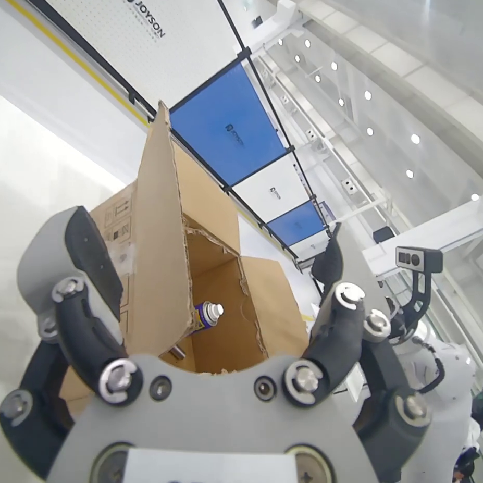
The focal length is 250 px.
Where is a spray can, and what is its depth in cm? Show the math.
Position in the image: (204, 313)
Endpoints: (208, 301), (208, 328)
Size in pixels = 328 - 301 = 27 px
Real size: about 4.6 cm
Depth = focal length * real size / size in pixels = 250 * 4.6 / 27 = 42.6 cm
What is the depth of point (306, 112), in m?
9.484
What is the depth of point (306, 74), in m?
10.060
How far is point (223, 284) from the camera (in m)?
0.532
